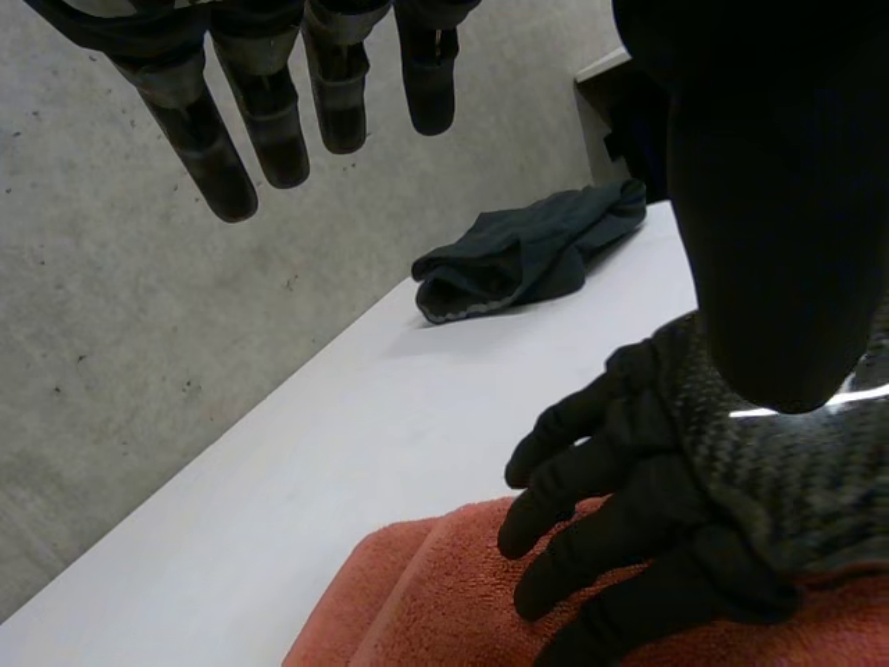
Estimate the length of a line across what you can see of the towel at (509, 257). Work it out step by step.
Real size ≈ 25.8 cm
Endpoints: (421, 282), (640, 222)
Size in the image = √((640 − 421)² + (282 − 222)²) = 227 px
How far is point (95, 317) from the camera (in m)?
0.593
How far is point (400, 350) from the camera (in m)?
0.648
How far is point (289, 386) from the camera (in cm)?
72.9
